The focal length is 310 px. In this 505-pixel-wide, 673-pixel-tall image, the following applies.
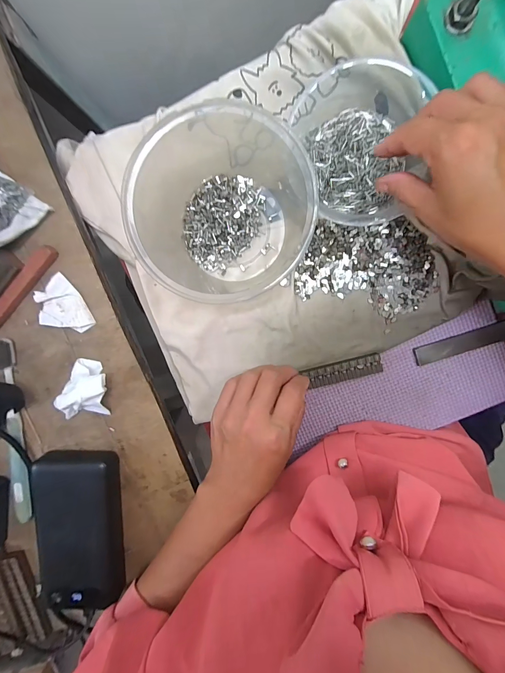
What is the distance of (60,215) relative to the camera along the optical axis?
28.0cm

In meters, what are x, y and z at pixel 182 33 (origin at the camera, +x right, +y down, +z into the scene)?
(-0.097, -0.427, 0.438)

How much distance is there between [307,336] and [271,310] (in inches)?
1.72

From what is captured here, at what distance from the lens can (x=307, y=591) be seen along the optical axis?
0.19 metres

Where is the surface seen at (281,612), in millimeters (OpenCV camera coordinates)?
(17, 161, 182)

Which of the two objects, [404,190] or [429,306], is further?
[429,306]

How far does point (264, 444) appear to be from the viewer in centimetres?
24.0

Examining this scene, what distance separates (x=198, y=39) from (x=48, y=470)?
586 millimetres

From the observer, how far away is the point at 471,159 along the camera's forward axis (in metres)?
0.17

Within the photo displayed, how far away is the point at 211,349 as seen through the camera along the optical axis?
31.3 centimetres

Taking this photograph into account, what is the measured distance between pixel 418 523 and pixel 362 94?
1.154 feet

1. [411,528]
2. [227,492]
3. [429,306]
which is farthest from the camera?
[429,306]

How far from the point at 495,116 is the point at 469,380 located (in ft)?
0.75

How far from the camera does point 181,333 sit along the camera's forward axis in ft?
1.01

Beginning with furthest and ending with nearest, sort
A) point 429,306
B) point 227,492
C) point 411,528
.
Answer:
point 429,306, point 227,492, point 411,528

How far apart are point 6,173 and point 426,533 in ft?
1.43

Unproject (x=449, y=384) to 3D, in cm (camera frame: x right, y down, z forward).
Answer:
(19.8, 4.9, 30.7)

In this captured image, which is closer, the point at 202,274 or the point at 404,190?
the point at 404,190

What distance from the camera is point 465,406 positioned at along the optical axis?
0.31m

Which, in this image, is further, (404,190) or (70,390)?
(70,390)

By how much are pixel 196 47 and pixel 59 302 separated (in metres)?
0.44

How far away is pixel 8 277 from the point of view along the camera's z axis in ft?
0.90

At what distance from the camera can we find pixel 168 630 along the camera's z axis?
21.2 centimetres
